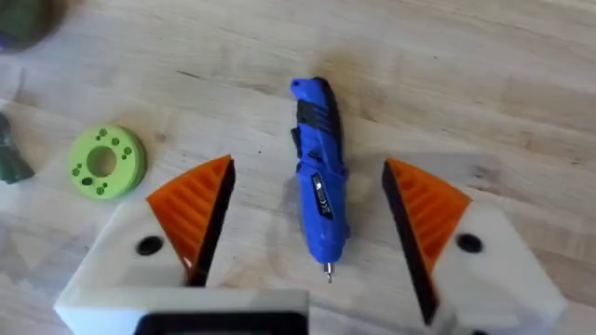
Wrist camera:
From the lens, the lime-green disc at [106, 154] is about 41.9 centimeters away.
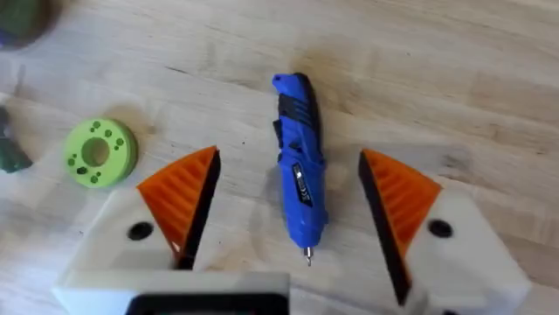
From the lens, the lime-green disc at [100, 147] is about 42.0 centimeters away.
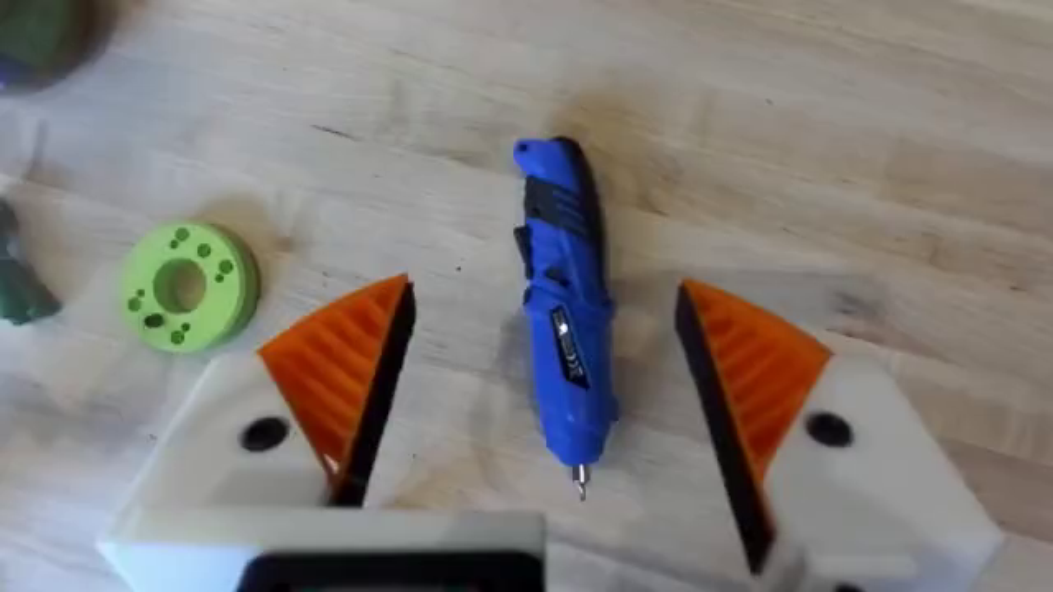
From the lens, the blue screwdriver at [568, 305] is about 36.0 centimeters away.
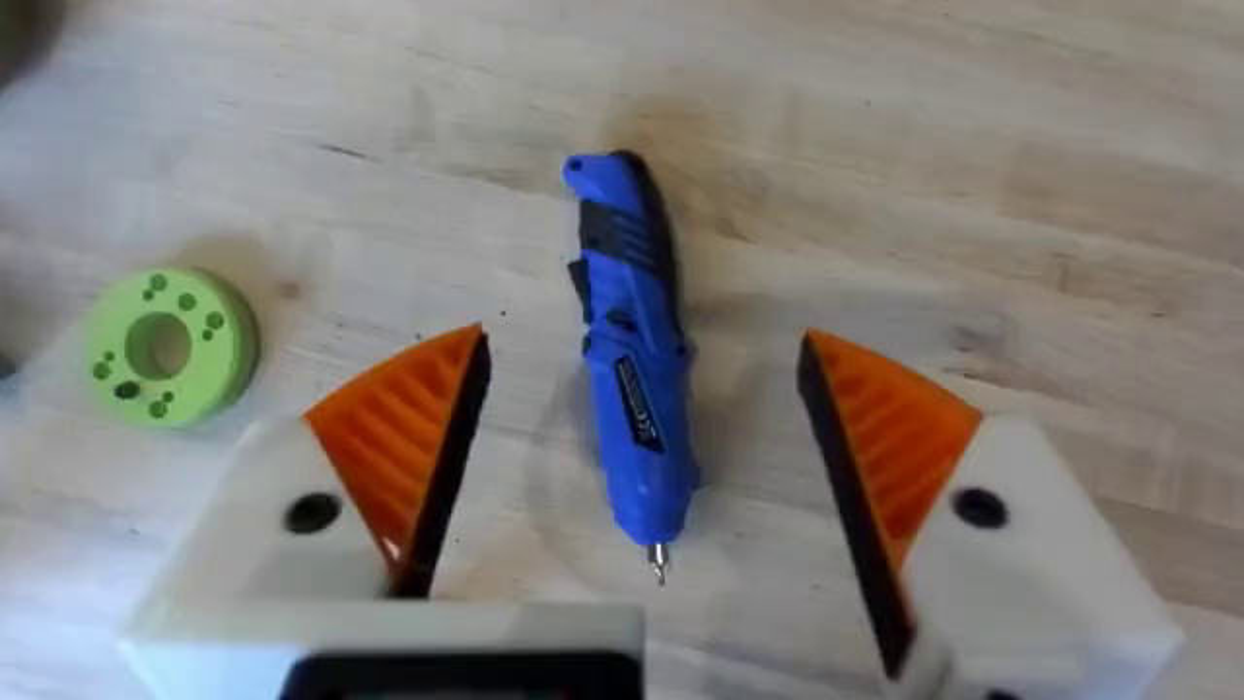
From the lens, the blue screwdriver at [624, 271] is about 35.8 centimeters away.
